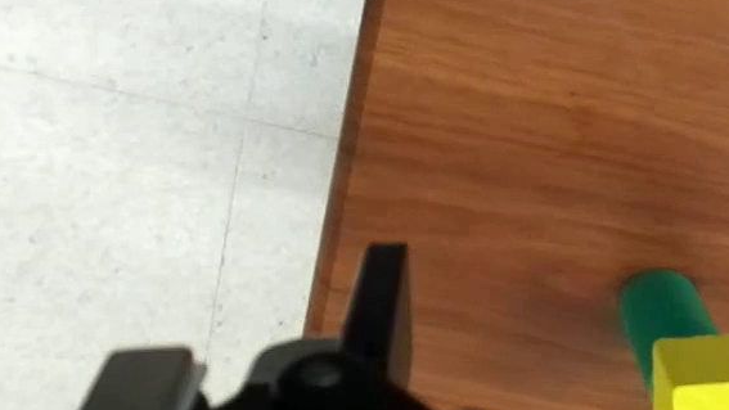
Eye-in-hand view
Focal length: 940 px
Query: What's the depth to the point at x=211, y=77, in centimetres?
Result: I'd say 112.8 centimetres.
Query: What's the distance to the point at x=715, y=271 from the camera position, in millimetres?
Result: The depth is 338 millimetres.
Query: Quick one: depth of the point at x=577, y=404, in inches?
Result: Maybe 14.3 inches.
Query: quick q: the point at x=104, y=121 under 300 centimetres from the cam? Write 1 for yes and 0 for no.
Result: 1
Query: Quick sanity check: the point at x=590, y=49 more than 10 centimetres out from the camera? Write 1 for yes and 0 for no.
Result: 1
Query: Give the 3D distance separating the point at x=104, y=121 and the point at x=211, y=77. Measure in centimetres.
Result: It's about 13.9 centimetres.
